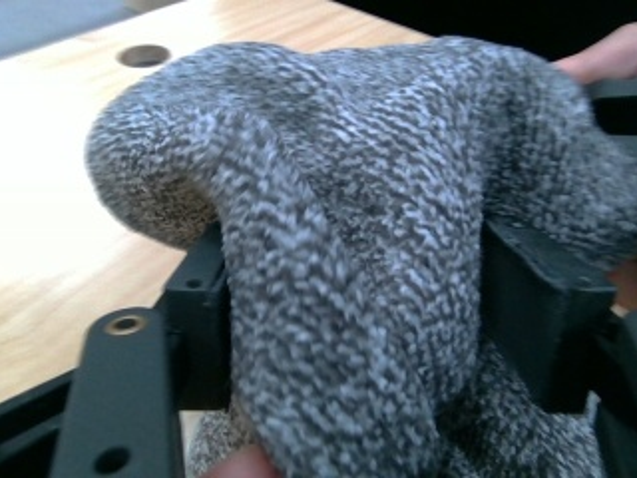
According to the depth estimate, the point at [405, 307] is 7.1 cm from the camera.
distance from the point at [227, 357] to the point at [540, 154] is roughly 7.3 cm
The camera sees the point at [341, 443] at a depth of 6.4 cm.
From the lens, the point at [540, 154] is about 8.8 cm away.
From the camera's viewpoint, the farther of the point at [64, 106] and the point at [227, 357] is the point at [64, 106].
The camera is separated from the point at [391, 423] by 6.6 cm.
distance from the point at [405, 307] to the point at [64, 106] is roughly 38.1 cm
